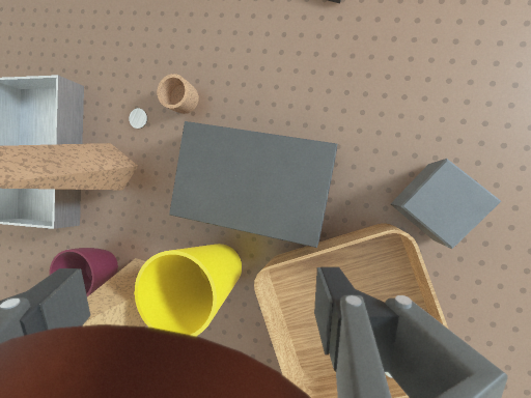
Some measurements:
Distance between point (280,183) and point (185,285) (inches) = 5.5
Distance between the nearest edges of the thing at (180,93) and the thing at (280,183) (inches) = 0.9
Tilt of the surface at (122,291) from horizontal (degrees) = 90
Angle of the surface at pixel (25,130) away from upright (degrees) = 89
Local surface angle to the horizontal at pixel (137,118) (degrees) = 0
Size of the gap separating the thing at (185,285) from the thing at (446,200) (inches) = 6.1
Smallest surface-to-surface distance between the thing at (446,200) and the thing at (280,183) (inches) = 2.3
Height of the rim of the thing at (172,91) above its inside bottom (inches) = 0.8
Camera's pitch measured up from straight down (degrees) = 13
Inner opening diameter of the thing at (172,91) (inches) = 1.1
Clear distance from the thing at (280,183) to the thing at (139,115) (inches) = 2.7
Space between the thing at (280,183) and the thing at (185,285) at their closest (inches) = 0.8
